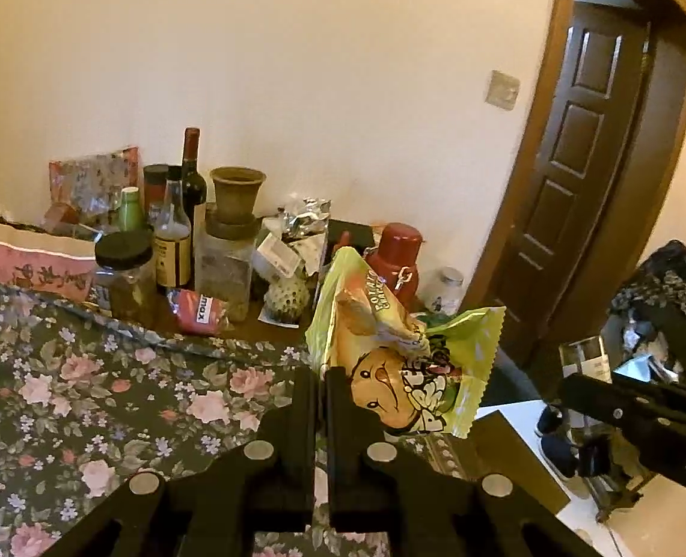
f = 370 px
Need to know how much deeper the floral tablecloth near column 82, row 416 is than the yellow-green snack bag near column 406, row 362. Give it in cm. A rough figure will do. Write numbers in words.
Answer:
twenty-two centimetres
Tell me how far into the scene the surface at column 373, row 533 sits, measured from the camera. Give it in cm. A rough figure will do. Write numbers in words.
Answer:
thirty-three centimetres
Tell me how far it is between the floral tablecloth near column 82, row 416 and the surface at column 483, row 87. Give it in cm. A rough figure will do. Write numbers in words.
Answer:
ninety-nine centimetres
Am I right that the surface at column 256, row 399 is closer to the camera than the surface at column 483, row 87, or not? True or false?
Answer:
true
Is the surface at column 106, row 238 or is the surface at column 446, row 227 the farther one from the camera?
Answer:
the surface at column 446, row 227
